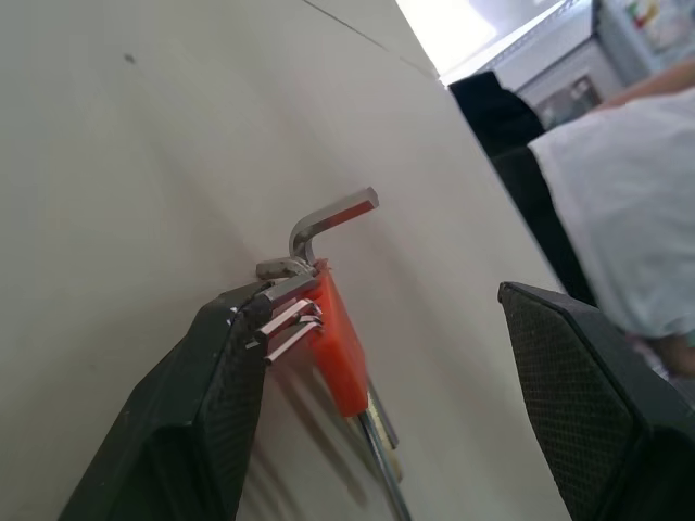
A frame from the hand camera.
> Distance of the spot at (281, 481) relative to the spot at (205, 346) (centimetres)? Just the number.
3.6
> Distance of the spot at (247, 202) relative to the orange hex key holder at (339, 347) (centimetres)? Just the number.
4.9
> Distance of the spot at (173, 385) relative to the spot at (316, 262) (centimetres)? Just the number.
6.3
> Distance of the spot at (362, 448) relative to the spot at (326, 487) (centimetres)? Just the number.
1.8
